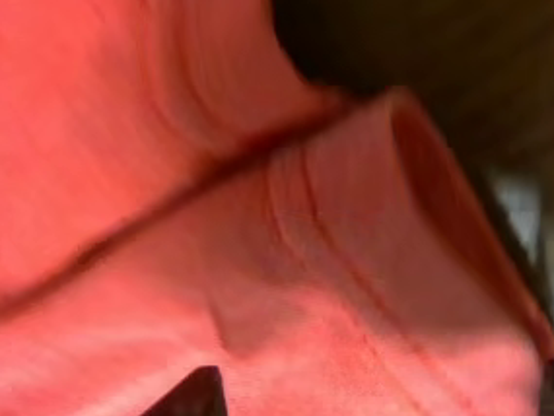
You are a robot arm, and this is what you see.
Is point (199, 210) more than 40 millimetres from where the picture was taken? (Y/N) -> Y
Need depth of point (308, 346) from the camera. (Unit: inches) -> Roughly 3.9 inches
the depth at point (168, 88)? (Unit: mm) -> Roughly 88 millimetres
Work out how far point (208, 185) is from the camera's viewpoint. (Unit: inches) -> Roughly 3.6 inches
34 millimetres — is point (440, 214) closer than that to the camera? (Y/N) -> N
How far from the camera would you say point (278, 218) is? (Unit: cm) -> Roughly 8.8 centimetres
